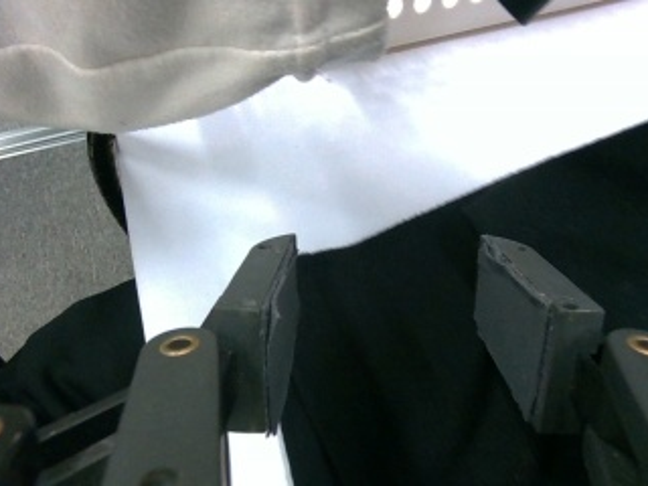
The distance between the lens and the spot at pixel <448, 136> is 0.181 m.
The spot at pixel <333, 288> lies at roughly 0.142 m from the camera.
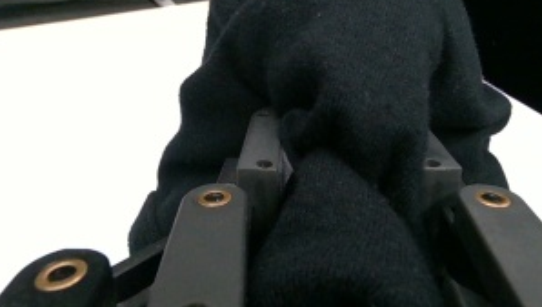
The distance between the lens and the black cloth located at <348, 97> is 0.072 m.
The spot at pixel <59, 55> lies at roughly 0.403 m from the camera.
